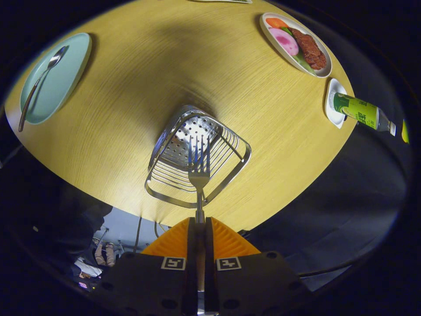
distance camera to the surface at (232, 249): 80 mm
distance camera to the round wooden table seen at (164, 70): 155 mm
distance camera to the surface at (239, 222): 378 mm
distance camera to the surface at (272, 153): 269 mm
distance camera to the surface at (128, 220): 1102 mm
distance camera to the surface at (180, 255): 71 mm
